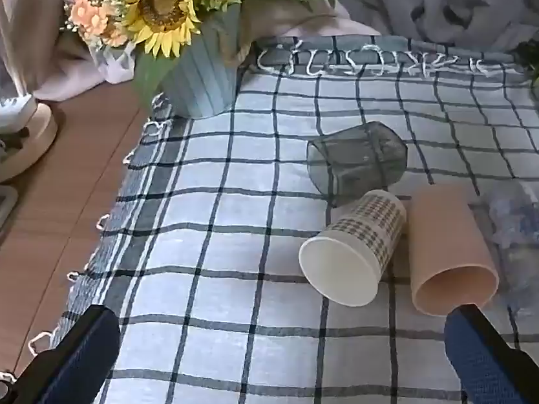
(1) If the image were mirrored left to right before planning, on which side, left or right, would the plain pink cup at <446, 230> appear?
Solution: left
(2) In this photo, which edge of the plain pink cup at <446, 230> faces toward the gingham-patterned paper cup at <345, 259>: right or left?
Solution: left
